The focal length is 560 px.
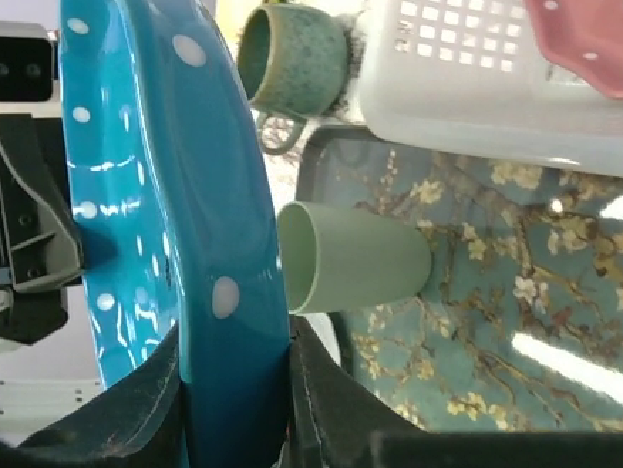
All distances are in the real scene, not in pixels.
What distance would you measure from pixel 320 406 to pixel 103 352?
0.198 metres

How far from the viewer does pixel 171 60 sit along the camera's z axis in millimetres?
107

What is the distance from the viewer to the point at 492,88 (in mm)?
349

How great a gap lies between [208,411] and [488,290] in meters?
0.301

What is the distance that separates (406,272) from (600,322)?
13.2 centimetres

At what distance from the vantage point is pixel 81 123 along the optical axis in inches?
9.32

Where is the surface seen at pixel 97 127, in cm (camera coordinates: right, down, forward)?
(-9.3, -4.6, 23.8)

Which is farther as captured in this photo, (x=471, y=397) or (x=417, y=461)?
(x=471, y=397)

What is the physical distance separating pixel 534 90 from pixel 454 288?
0.456ft

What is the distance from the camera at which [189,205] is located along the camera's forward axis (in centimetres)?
10.3

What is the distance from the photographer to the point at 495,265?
0.371 metres

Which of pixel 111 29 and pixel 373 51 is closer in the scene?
pixel 111 29

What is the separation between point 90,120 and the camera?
0.236m

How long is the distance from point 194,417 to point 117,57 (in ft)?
0.519

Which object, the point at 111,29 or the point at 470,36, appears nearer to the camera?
the point at 111,29

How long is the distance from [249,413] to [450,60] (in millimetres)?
285

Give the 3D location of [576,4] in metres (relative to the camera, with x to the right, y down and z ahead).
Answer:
(0.145, -0.125, 0.319)

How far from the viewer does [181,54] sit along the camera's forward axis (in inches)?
4.28

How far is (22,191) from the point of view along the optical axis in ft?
0.961

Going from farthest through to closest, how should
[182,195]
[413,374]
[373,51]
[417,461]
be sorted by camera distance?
[413,374] → [373,51] → [182,195] → [417,461]

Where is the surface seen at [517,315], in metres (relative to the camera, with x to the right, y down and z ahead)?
(0.127, 0.051, 0.355)

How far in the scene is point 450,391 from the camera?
0.398 m

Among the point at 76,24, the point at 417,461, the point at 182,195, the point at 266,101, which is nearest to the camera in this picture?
the point at 417,461
